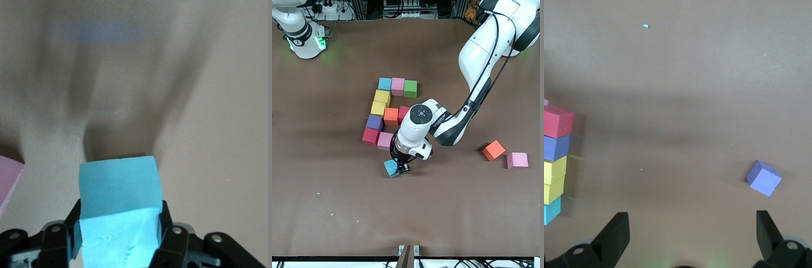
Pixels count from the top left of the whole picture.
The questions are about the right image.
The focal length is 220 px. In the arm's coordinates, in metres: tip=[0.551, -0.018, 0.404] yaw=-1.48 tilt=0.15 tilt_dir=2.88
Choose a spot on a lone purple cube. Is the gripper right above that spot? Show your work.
Lone purple cube: at (763, 178)
Going straight down, the gripper lands at: (710, 118)
Error right in the picture: about 0.134 m
Error up in the picture: about -0.143 m
Picture right, in the arm's axes = (cos(yaw), sin(yaw)) = (cos(-1.48), sin(-1.48)) = (0.091, -0.996)
Picture up, in the arm's axes = (-sin(yaw), cos(yaw)) = (0.996, 0.091)
Move = error right * picture right + error up * picture up = 0.134 * (0.091, -0.996) + (-0.143) * (0.996, 0.091) = (-0.130, -0.146) m
Goal = tip + move = (0.551, -0.018) + (-0.130, -0.146) = (0.421, -0.164) m
Distance to move = sqrt((-0.130)^2 + (-0.146)^2) = 0.195 m
Lined up (within 0.02 m)? 0.195 >= 0.02, so no
